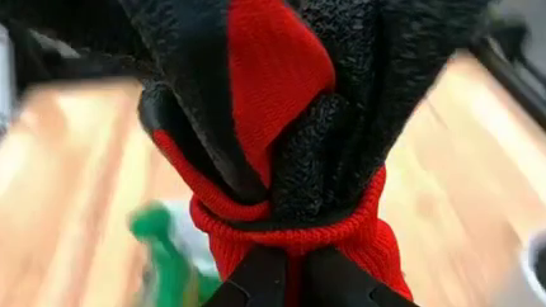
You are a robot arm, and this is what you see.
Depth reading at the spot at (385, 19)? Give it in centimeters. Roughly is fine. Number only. 8
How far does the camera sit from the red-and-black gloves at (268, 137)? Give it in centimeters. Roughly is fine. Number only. 9
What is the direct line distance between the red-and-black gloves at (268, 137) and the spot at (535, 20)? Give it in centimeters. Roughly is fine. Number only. 315
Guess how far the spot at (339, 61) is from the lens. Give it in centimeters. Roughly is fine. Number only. 9
